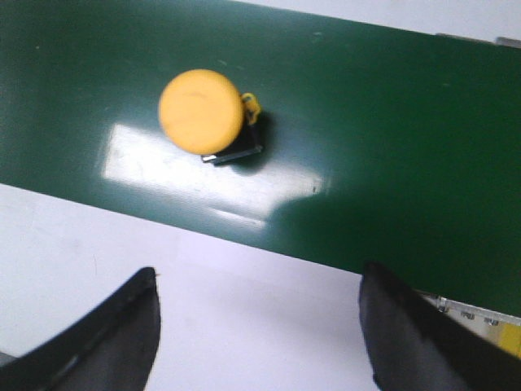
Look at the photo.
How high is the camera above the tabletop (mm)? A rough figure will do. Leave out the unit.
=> 315
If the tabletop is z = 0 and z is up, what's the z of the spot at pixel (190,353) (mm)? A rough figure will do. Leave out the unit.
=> 0
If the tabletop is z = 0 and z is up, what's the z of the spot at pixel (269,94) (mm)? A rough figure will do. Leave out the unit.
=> 68
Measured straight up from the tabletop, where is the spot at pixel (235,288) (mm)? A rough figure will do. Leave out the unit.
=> 0
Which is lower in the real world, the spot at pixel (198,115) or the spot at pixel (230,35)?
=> spot at pixel (230,35)
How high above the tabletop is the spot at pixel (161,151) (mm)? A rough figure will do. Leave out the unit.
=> 69
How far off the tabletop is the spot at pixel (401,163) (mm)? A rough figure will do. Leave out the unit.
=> 68
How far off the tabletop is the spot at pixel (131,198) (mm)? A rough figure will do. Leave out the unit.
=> 70
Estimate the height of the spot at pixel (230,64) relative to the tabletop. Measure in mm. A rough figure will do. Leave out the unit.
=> 68
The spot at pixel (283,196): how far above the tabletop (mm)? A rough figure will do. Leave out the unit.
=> 69
